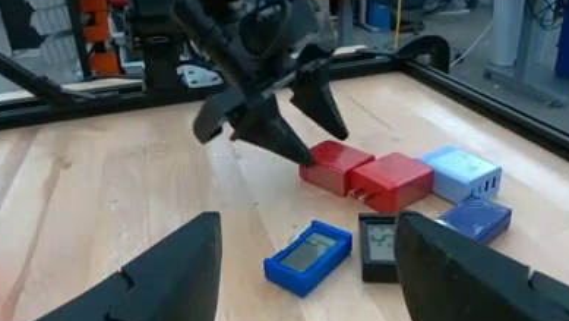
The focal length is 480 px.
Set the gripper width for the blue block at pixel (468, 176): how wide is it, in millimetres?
About 66 mm.
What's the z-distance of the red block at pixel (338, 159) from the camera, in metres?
About 0.433 m.
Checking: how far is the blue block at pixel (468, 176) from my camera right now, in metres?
About 0.383 m.
